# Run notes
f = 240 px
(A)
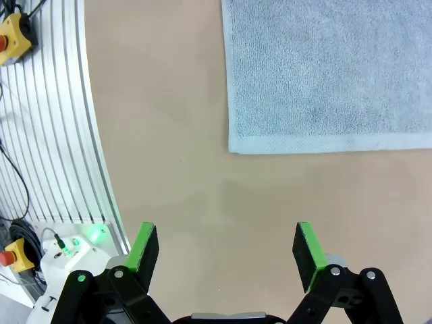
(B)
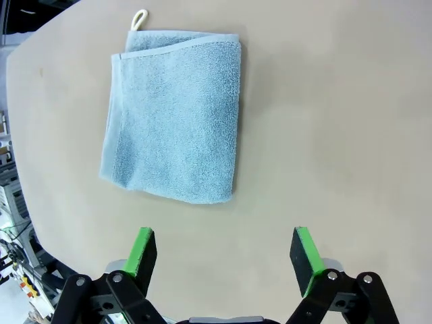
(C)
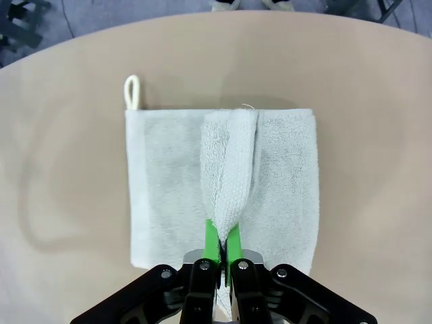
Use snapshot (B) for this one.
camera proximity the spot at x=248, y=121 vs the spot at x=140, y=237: spot at x=140, y=237
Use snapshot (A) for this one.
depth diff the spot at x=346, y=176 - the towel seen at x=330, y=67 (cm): 3.3
